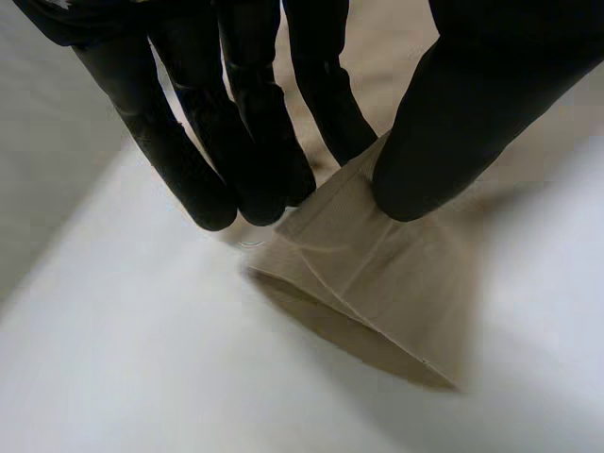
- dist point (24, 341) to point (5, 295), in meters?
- About 0.147 m, straight-line.
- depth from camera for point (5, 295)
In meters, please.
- It's about 0.580 m away.
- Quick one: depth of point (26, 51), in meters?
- Close to 0.527 m.
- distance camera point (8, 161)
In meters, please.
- I'd say 0.543 m.
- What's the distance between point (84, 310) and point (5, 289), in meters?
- roughly 0.252 m
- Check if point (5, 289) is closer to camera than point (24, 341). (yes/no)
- no
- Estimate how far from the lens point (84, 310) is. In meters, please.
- 0.438 m.
